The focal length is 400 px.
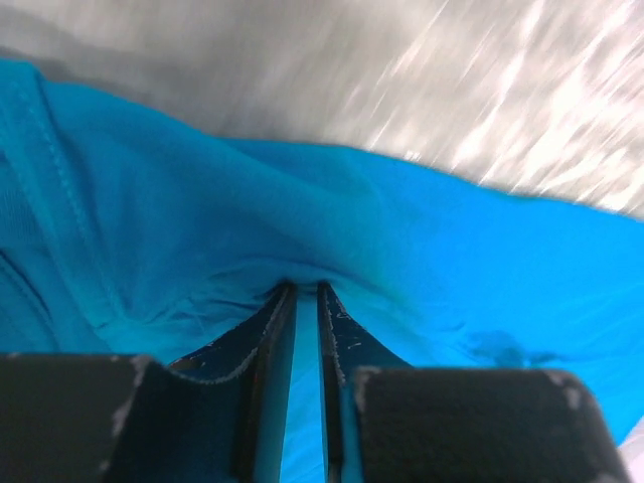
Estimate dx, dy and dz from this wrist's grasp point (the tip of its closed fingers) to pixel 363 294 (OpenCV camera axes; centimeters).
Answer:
(2.4, 0.3, 1.4)

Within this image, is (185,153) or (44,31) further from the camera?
(185,153)

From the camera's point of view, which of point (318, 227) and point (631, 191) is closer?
point (318, 227)

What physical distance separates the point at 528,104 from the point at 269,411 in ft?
0.461

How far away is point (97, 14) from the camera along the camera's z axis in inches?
3.39

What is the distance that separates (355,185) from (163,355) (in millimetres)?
89

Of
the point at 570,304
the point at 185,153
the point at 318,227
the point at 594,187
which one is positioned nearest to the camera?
the point at 185,153

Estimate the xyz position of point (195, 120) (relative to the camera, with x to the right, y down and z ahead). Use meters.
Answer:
(-0.034, -0.033, 0.106)

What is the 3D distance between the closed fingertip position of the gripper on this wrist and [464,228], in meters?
0.074

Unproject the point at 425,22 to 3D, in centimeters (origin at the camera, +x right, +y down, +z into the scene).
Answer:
(3.1, -6.5, 11.5)

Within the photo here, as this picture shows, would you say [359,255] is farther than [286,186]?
Yes

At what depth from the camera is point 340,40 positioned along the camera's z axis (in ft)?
0.357

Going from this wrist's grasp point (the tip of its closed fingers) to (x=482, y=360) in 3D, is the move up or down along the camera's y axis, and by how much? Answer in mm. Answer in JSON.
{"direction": "down", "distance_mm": 49}

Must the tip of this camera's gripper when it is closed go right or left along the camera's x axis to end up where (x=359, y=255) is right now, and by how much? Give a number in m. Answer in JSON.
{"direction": "right", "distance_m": 0.021}

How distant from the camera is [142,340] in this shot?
130mm

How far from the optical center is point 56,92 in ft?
0.297

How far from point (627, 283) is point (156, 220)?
10.69 inches

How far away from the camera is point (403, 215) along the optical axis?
151 mm

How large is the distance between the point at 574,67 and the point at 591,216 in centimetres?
8.7

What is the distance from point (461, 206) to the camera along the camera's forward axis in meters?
0.160

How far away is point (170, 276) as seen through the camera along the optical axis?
0.123 meters

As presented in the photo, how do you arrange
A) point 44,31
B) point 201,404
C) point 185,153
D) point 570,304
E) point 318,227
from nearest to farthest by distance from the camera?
point 201,404 → point 44,31 → point 185,153 → point 318,227 → point 570,304

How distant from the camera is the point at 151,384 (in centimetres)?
3.6

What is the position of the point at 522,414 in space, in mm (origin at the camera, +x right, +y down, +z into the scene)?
(16, 13, 31)

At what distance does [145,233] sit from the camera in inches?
4.47

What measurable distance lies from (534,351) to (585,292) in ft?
0.153

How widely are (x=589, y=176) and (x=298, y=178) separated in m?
0.148
